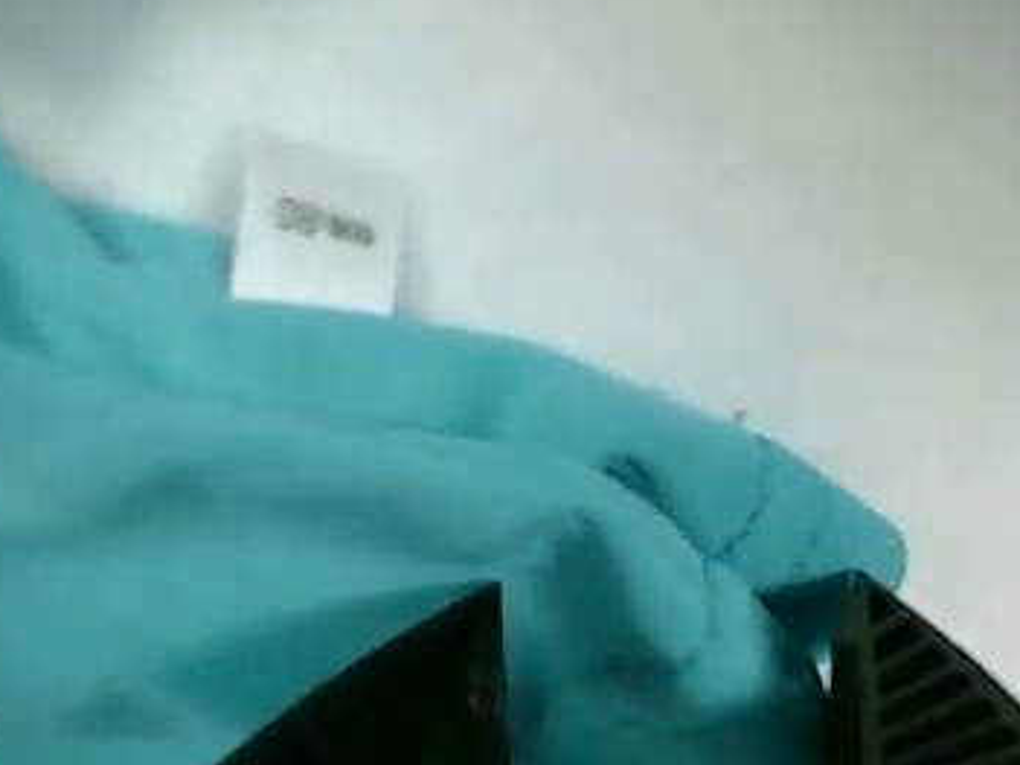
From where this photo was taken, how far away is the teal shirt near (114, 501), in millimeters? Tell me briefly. From the lens, the teal shirt near (114, 501) is about 129 mm away.
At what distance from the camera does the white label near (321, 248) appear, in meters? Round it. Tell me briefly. The white label near (321, 248) appears at a camera distance of 0.13 m.
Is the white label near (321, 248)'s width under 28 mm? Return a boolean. True
